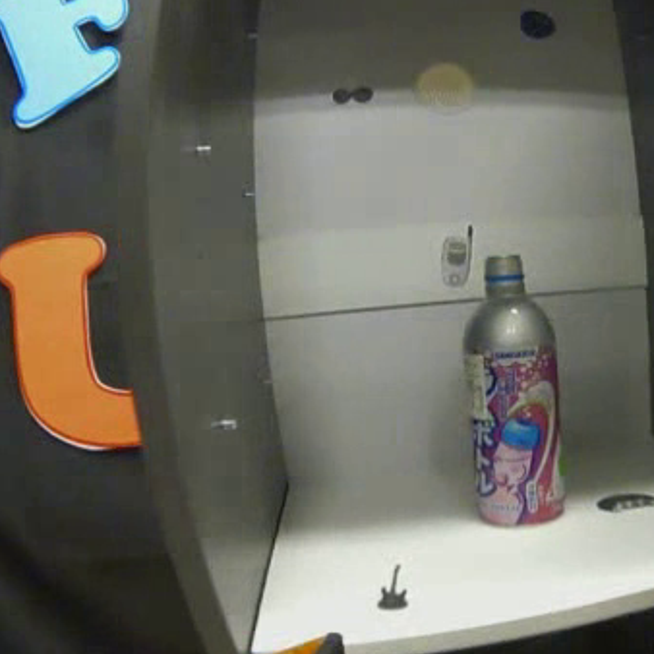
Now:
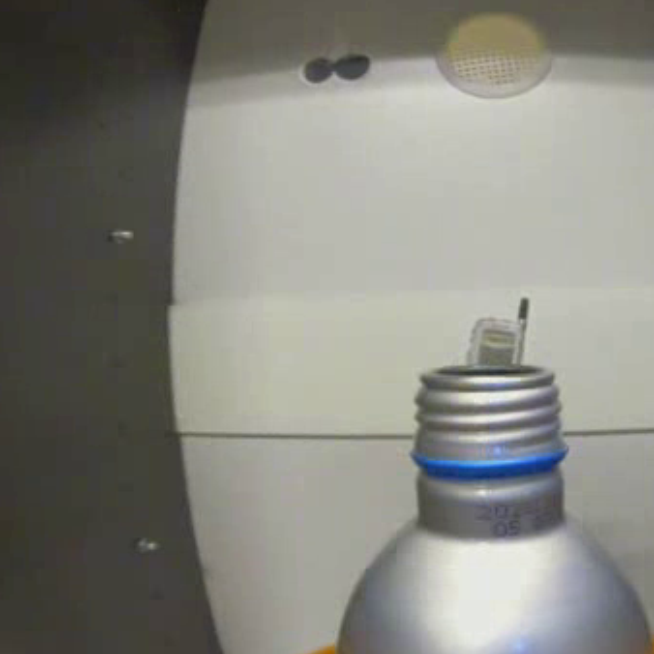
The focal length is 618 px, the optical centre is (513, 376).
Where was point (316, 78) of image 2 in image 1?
[339, 101]
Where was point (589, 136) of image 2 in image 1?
[500, 137]
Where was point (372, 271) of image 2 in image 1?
[386, 215]
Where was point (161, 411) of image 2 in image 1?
[257, 305]
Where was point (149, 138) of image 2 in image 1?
[243, 135]
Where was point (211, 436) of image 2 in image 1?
[285, 318]
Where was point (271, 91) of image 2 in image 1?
[311, 108]
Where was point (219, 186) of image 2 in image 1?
[283, 166]
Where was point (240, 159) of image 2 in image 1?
[295, 150]
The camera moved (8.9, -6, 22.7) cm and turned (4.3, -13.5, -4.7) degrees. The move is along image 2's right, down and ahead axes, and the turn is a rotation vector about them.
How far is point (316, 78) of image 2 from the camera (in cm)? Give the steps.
Match in image 1: (339, 101)
Lens distortion: too large to triangulate
Depth by eye ≈ 27.7 cm
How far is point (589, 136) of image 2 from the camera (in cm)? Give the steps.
Match in image 1: (500, 137)
Lens distortion: too large to triangulate
Depth by eye ≈ 28.0 cm
